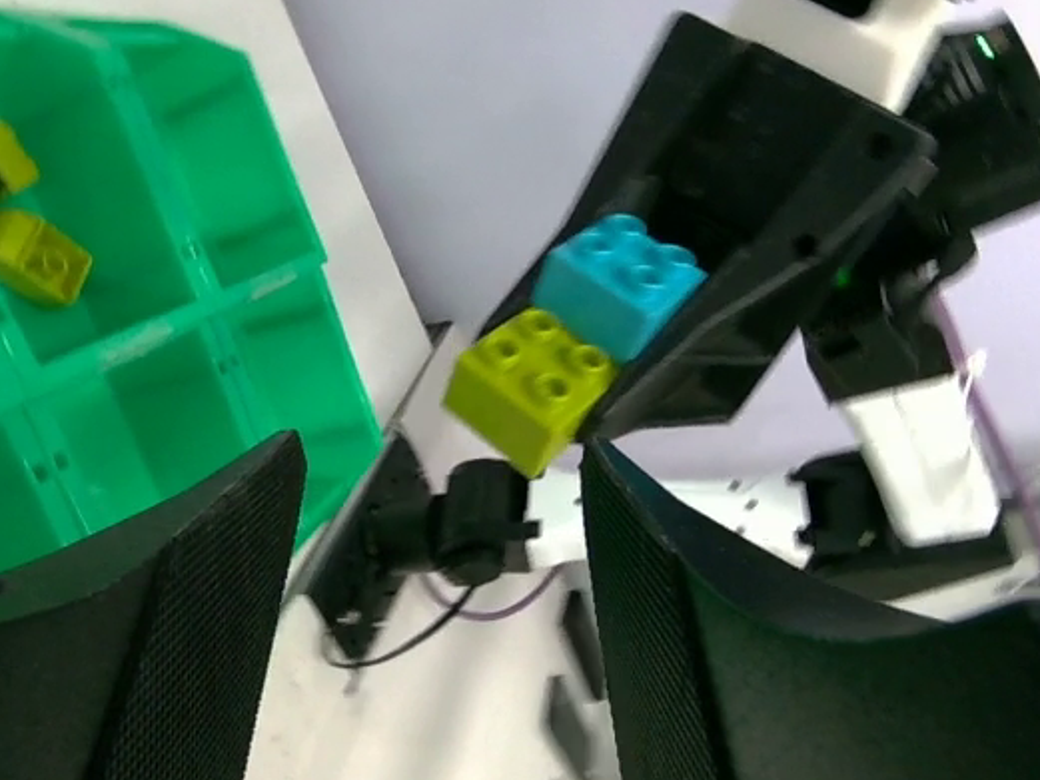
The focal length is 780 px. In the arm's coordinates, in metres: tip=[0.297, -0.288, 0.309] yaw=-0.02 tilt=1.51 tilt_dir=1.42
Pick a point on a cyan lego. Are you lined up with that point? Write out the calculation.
Cyan lego: pixel (611, 282)
Going straight down, the gripper lands: left of the picture
Offset right in the picture ≈ 0.038 m
Offset up in the picture ≈ 0.055 m
Picture right, in the arm's axes = (cos(yaw), sin(yaw)) = (cos(-0.02), sin(-0.02)) = (1.000, -0.020)
Picture up, in the arm's axes = (-sin(yaw), cos(yaw)) = (0.020, 1.000)
Move = offset right × picture right + offset up × picture up = 0.038 × (1.000, -0.020) + 0.055 × (0.020, 1.000) = (0.039, 0.054) m
New position = tip + move = (0.297, -0.288) + (0.039, 0.054) = (0.336, -0.234) m
Length of the move = √(0.039² + 0.054²) = 0.067 m
Lined up (within 0.02 m)? 0.067 ≥ 0.02, so no
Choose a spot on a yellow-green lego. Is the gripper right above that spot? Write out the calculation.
Yellow-green lego: pixel (525, 386)
Going straight down, the gripper lands: left of the picture
Offset right in the picture ≈ 0.035 m
Offset up in the picture ≈ 0.029 m
Picture right, in the arm's axes = (cos(yaw), sin(yaw)) = (cos(-0.02), sin(-0.02)) = (1.000, -0.020)
Picture up, in the arm's axes = (-sin(yaw), cos(yaw)) = (0.020, 1.000)
Move = offset right × picture right + offset up × picture up = 0.035 × (1.000, -0.020) + 0.029 × (0.020, 1.000) = (0.036, 0.028) m
New position = tip + move = (0.297, -0.288) + (0.036, 0.028) = (0.333, -0.260) m
Length of the move = √(0.036² + 0.028²) = 0.046 m
Lined up (within 0.02 m)? 0.046 ≥ 0.02, so no
